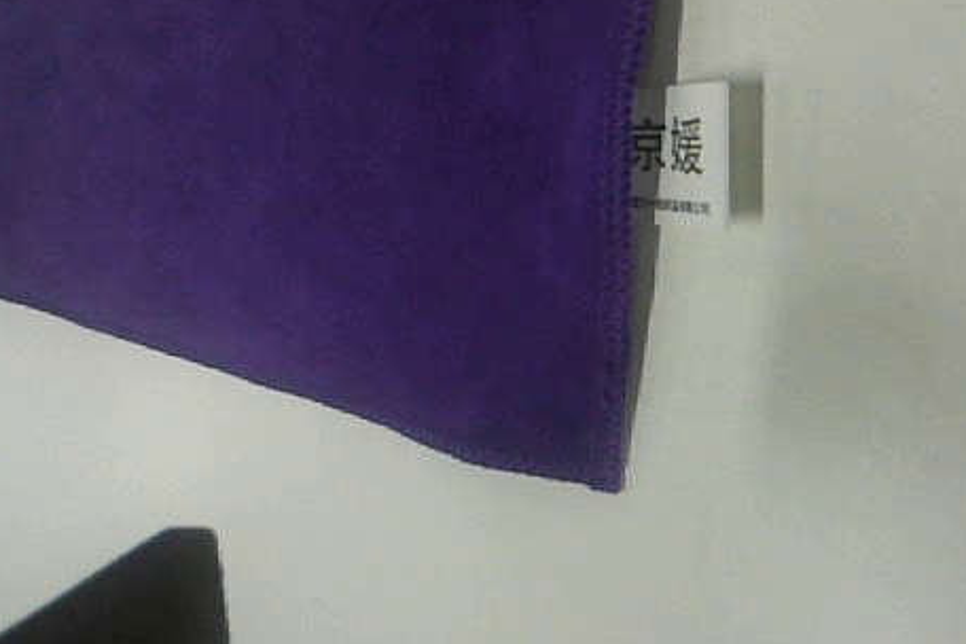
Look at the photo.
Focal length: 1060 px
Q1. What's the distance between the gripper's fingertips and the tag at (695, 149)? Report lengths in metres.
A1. That's about 0.078 meters.

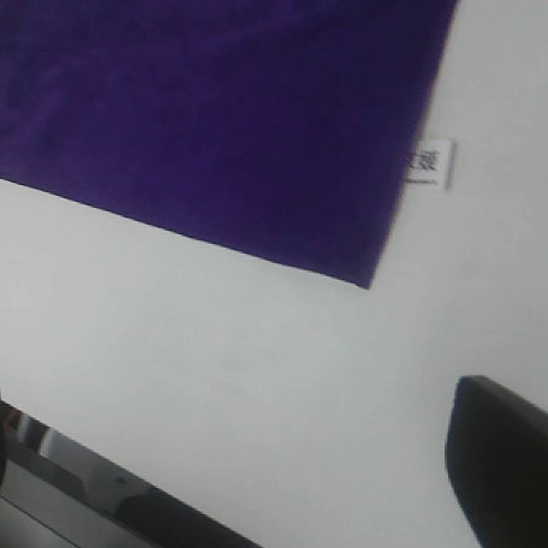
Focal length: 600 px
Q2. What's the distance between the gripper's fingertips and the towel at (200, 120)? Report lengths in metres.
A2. That's about 0.245 meters.

